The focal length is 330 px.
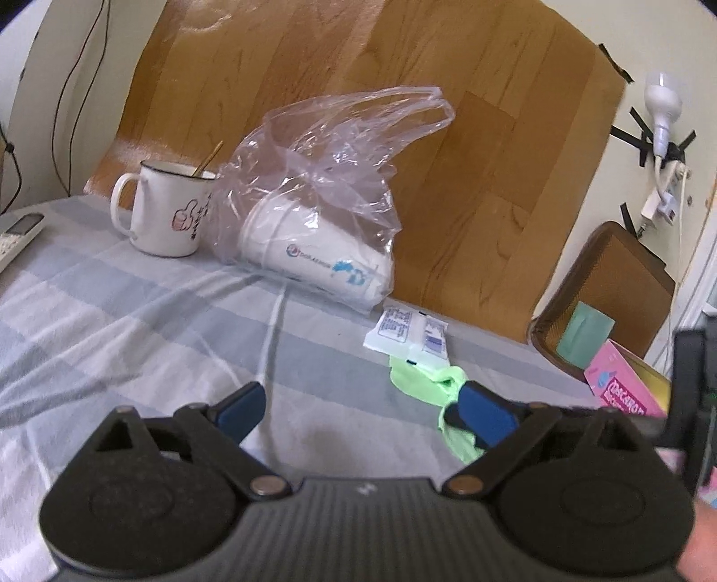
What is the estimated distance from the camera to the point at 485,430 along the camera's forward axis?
0.404 ft

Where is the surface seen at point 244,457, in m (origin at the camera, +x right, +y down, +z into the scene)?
(-0.027, 0.034, 0.066)

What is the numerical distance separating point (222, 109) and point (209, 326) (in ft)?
1.165

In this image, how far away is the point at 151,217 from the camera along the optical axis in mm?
271

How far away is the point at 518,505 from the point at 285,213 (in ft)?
1.034

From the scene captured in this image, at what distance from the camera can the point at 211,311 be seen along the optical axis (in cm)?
24.8

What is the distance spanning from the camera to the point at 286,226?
318 mm

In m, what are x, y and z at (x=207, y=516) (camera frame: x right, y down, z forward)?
(-0.027, 0.035, 0.043)

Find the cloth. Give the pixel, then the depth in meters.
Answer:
(426,381), 0.273 meters

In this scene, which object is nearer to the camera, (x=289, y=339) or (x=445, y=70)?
(x=289, y=339)

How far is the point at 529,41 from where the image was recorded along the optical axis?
336mm

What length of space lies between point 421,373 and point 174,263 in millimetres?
260

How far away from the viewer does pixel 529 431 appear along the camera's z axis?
75mm

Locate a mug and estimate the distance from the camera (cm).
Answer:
(166, 208), 27.3 cm

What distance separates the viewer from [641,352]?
1.937 feet

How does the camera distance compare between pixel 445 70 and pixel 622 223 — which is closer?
pixel 445 70

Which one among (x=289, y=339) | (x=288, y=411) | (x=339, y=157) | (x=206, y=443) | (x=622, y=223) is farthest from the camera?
(x=622, y=223)

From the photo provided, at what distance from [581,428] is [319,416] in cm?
15.6

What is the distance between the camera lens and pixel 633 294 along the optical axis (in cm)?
51.5
